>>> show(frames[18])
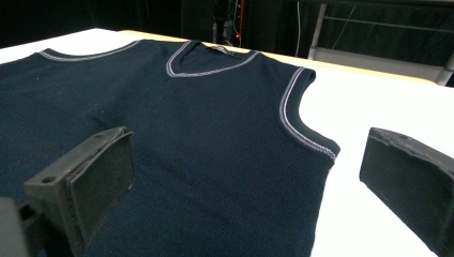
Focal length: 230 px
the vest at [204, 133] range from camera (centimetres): 23.3
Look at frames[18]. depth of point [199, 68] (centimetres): 38.6
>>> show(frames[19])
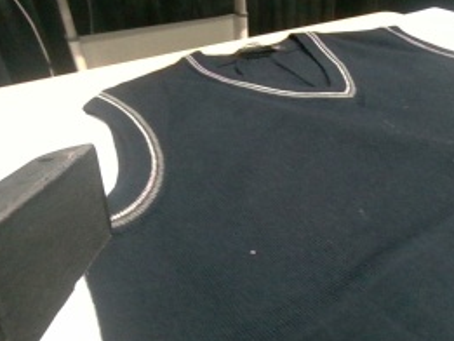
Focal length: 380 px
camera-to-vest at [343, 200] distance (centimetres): 22.4
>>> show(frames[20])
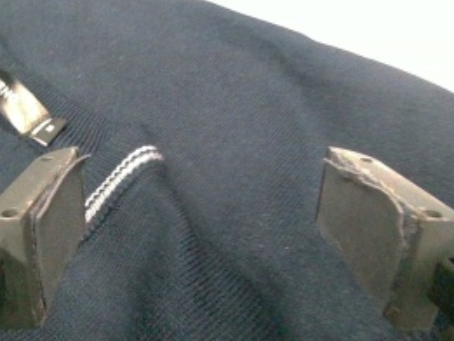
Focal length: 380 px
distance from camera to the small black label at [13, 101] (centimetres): 17.5
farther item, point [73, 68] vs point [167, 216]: point [73, 68]
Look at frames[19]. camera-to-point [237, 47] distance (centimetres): 50.5
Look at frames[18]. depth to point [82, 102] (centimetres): 28.4
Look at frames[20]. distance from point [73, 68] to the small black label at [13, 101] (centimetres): 3.8
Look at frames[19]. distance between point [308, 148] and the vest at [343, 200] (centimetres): 6.2
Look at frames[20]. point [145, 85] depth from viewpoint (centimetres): 19.1
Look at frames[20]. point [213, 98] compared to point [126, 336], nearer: point [126, 336]
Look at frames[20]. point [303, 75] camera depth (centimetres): 19.0
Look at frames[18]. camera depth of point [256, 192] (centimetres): 17.5
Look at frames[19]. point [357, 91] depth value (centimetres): 35.8
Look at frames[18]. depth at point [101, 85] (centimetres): 32.5
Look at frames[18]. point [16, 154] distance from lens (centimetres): 20.6
